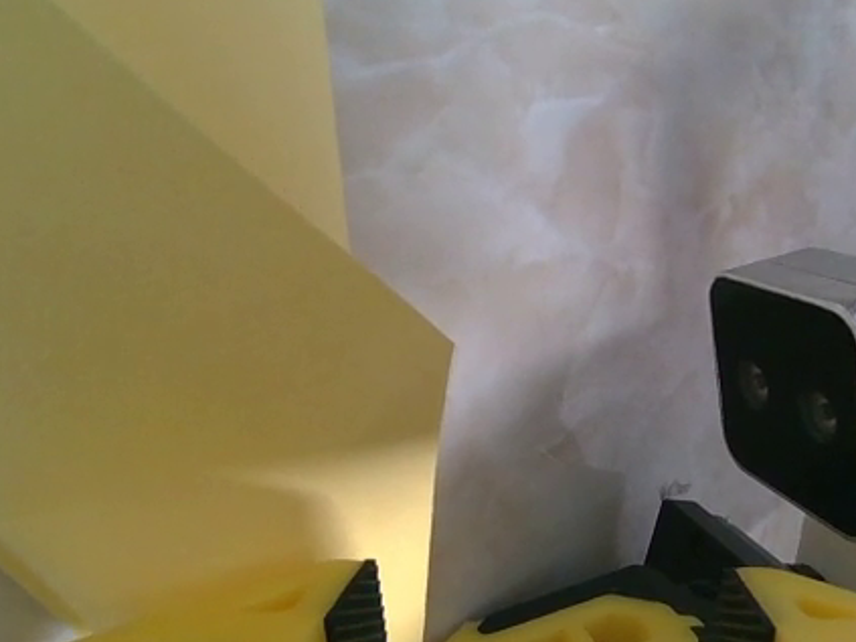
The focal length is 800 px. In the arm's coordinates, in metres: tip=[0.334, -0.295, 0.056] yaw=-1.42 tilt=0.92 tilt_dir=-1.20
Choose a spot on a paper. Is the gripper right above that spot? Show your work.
Paper: pixel (168, 395)
Going straight down, the gripper lands at: (420, 539)
Gap right in the picture ≈ -0.028 m
Gap up in the picture ≈ 0.028 m
Picture right, in the arm's axes = (cos(yaw), sin(yaw)) = (cos(-1.42), sin(-1.42)) = (0.150, -0.989)
Picture up, in the arm's axes = (-sin(yaw), cos(yaw)) = (0.989, 0.150)
Move = gap right × picture right + gap up × picture up = -0.028 × (0.150, -0.989) + 0.028 × (0.989, 0.150) = (0.023, 0.032) m
New position = tip + move = (0.334, -0.295) + (0.023, 0.032) = (0.357, -0.263) m
Distance to move = √(0.023² + 0.032²) = 0.039 m
Lined up (within 0.02 m)? 0.039 ≥ 0.02, so no
